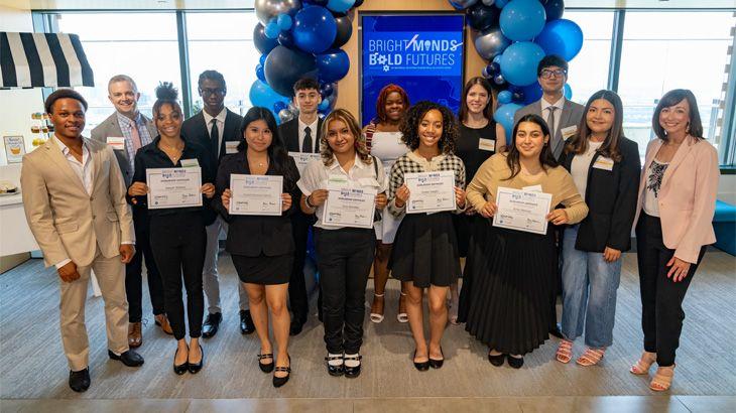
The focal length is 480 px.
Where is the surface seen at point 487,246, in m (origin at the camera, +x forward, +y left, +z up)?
(2.86, -0.71, -0.24)

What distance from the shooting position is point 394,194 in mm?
2758

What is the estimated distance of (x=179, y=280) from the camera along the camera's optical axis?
9.21 feet

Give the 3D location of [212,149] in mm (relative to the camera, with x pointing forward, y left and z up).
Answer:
(3285, 1064, 389)

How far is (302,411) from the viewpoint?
2.55 m

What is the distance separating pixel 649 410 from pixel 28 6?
6.70 metres

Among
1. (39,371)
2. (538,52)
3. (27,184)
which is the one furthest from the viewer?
(538,52)

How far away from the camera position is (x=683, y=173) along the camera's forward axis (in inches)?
99.0

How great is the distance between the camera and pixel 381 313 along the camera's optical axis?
145 inches

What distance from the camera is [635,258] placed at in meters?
5.19

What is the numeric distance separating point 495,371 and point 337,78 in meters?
2.60

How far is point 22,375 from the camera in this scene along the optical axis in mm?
2961

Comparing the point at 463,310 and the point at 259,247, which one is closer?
the point at 259,247

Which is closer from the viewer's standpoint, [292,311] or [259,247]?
[259,247]

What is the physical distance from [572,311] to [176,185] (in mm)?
2468

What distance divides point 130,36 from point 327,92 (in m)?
3.15

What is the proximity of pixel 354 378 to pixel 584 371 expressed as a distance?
4.63ft

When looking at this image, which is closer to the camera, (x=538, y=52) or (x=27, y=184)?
(x=27, y=184)

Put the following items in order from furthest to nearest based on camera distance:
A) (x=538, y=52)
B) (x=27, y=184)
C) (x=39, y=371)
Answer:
1. (x=538, y=52)
2. (x=39, y=371)
3. (x=27, y=184)

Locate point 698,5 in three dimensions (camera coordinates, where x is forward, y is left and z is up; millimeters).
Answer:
(5574, -3827, 2331)

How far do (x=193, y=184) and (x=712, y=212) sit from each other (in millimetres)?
2771

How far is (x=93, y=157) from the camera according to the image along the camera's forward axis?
262 cm

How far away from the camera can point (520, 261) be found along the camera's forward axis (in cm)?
276
